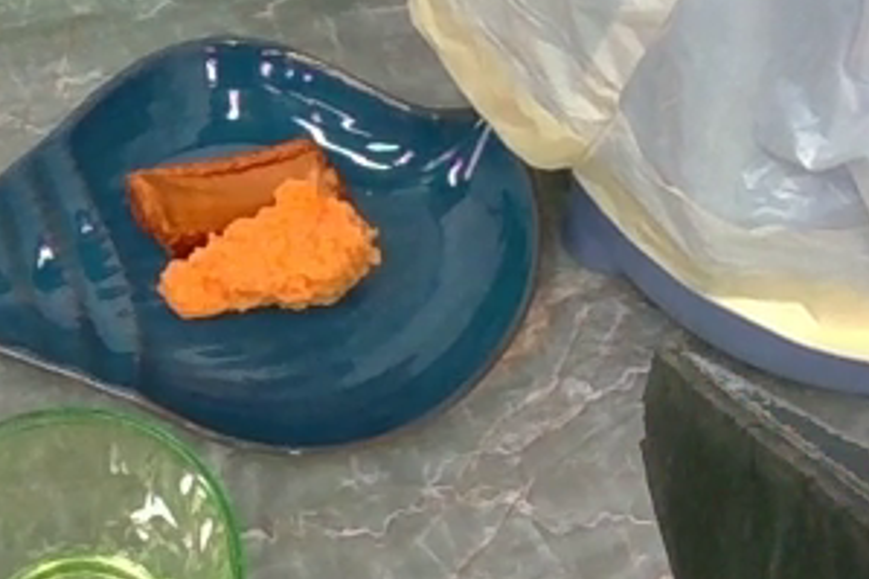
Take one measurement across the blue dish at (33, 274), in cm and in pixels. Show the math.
True size: about 17.2 cm
Edges: (19, 163), (512, 331)
Apparent size = sqrt((512 - 19)^2 + (331 - 163)^2) = 521 px
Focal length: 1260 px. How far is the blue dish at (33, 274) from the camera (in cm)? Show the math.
Depth = focal length * true size / apparent size = 1260 * 17.2 / 521 = 41.6 cm
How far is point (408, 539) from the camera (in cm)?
39.7
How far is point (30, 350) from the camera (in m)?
0.388
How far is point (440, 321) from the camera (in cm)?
41.2
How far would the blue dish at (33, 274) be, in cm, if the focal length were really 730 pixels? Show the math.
Depth = focal length * true size / apparent size = 730 * 17.2 / 521 = 24.1 cm
